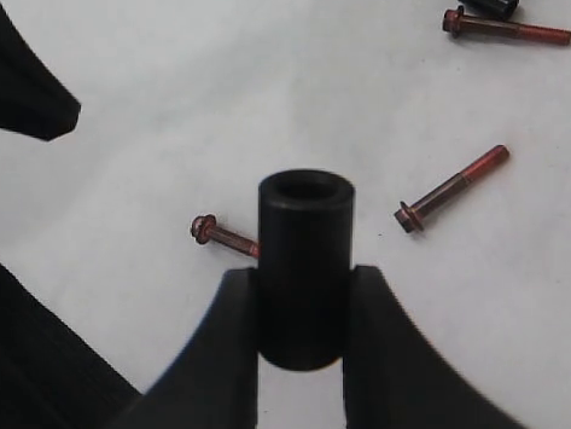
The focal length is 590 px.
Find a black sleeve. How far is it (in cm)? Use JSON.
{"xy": [306, 219], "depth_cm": 10.2}
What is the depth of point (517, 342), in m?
0.31
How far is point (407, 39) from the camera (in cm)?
40.1
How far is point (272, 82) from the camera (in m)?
0.43
